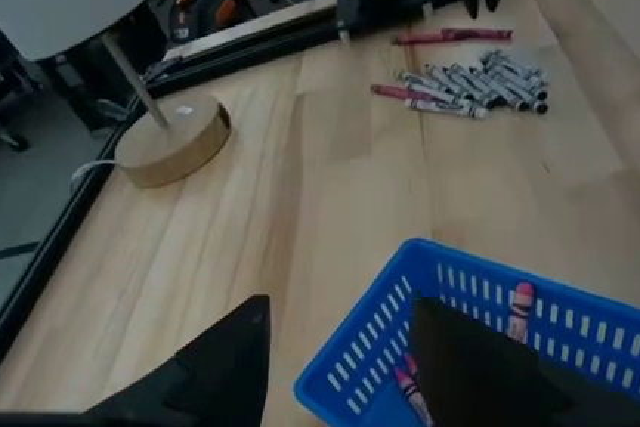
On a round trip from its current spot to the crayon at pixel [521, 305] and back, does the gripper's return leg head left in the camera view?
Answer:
yes
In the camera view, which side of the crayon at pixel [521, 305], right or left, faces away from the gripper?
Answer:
right
